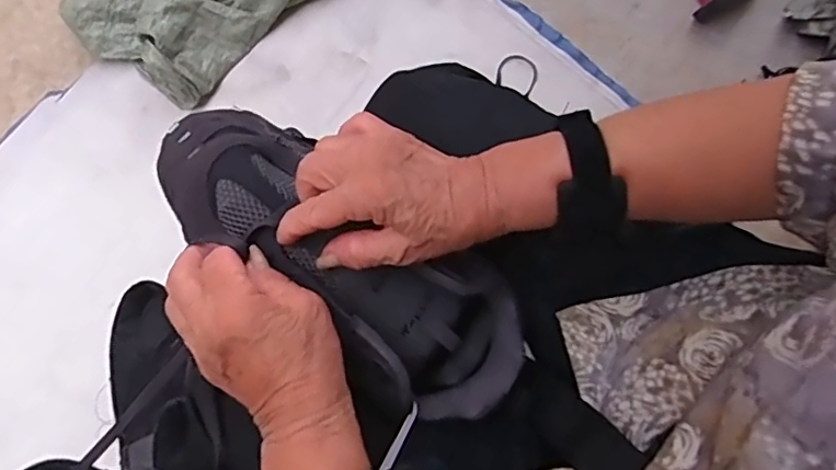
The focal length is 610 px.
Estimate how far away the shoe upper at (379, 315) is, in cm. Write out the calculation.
Endpoints: (173, 126), (506, 397)
Physical span ~ 28.6 cm
Span in pixels = sqrt((506 - 173)**2 + (397 - 126)**2) = 429 px
Distance from the camera = focal length * physical span / span in pixels = 610 * 28.6 / 429 = 40.7 cm
